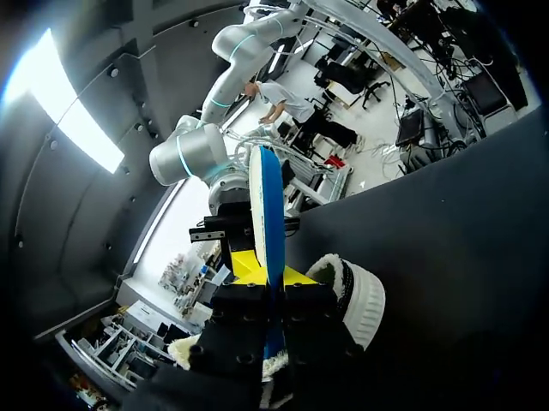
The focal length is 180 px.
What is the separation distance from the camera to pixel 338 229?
238 millimetres

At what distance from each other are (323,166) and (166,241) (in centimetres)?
387.1

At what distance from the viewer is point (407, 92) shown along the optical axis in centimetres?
64.3

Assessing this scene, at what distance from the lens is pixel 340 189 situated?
178.7cm

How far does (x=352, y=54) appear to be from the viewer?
2.455 metres

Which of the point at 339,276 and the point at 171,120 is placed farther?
the point at 171,120

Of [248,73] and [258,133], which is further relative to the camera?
[258,133]

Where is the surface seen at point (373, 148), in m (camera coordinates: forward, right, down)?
(1.752, 1.083, -0.591)

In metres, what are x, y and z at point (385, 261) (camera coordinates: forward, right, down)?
(0.135, 0.098, 0.054)

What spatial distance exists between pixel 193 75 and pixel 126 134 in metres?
1.680

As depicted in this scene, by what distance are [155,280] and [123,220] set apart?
1665 mm

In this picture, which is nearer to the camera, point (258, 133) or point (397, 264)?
point (397, 264)

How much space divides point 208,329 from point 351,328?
0.095 m

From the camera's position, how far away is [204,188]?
4.216m

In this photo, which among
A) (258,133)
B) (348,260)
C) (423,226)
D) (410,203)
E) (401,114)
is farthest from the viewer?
(258,133)

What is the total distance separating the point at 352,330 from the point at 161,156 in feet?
1.283

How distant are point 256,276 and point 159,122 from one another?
3.678 metres

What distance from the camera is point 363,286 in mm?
113

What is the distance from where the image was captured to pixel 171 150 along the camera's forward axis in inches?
11.80

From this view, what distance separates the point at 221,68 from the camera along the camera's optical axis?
10.610 ft

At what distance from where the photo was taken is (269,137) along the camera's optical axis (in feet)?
5.772

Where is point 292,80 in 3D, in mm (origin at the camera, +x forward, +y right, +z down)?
(5081, 532, -4081)

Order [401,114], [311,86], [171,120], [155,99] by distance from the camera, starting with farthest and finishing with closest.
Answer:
[311,86], [171,120], [155,99], [401,114]
